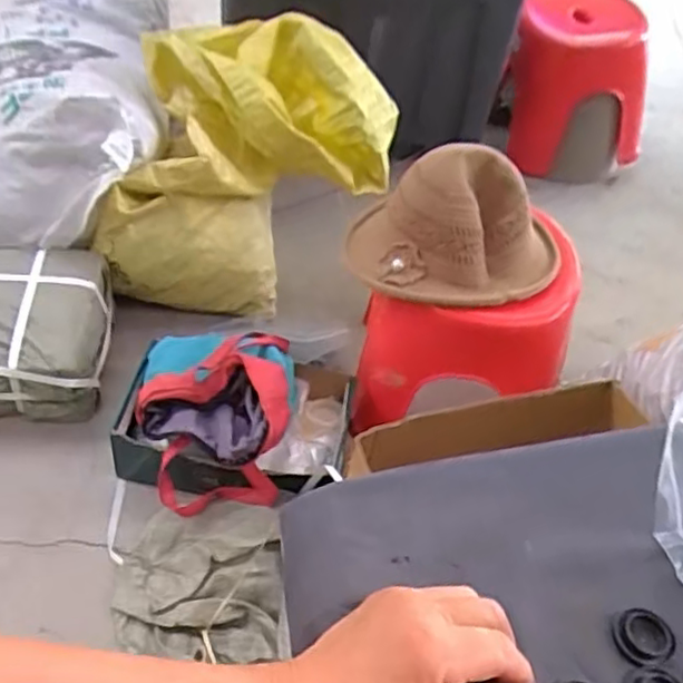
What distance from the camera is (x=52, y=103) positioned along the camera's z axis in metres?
1.079

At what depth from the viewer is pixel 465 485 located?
1.552ft

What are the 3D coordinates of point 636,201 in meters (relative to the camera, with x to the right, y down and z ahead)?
(0.638, -0.301, 1.680)

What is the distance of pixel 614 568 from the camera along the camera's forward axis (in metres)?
0.448

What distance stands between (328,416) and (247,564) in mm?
276

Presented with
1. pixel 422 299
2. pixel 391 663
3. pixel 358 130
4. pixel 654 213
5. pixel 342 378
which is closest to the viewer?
pixel 391 663

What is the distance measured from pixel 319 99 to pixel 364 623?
3.379 ft

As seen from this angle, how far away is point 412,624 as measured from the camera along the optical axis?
338 mm

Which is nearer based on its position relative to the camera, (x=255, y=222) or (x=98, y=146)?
(x=98, y=146)

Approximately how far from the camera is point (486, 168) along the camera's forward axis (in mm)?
965

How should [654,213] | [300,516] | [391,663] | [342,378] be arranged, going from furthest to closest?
[654,213], [342,378], [300,516], [391,663]

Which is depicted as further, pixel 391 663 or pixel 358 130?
pixel 358 130

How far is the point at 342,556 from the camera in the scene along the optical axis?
432 mm

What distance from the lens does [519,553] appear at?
448mm

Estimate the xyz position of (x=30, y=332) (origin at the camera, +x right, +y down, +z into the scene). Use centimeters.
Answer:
(-43.7, -1.3, 102.3)

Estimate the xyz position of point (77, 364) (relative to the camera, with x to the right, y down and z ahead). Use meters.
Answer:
(-0.365, 0.032, 1.006)

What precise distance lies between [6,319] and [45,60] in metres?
0.475

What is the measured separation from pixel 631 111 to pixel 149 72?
3.605 feet

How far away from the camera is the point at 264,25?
1.278 m

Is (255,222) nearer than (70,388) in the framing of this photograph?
No

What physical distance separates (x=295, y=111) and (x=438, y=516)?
0.991 metres

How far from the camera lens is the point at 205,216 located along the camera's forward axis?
3.966ft

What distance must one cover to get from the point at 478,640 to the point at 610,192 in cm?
153.9
